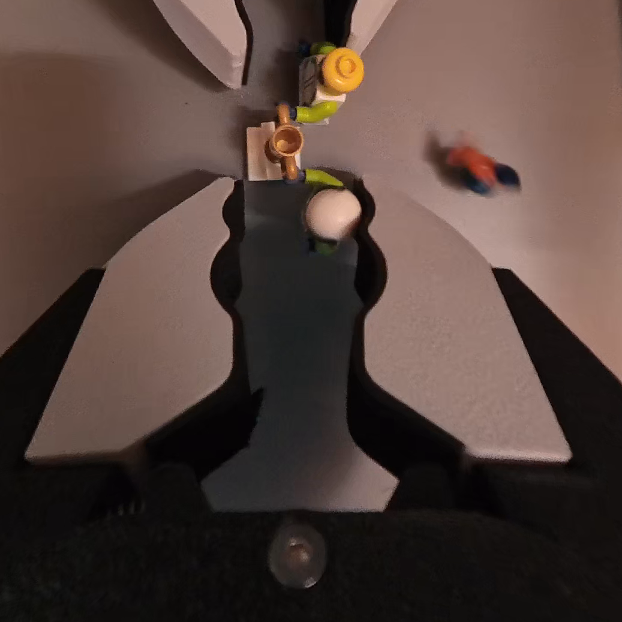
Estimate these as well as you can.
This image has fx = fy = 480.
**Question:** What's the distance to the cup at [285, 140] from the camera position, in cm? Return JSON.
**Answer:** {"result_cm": 12.5}

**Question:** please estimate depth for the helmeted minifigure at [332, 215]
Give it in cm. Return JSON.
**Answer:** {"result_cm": 10.8}

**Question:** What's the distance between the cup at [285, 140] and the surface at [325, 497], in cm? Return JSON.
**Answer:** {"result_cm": 11.5}

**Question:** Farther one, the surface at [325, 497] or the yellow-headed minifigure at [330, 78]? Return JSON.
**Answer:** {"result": "surface at [325, 497]"}

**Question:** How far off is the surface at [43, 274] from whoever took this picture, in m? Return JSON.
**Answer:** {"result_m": 0.152}

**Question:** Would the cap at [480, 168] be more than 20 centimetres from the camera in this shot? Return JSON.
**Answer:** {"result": false}

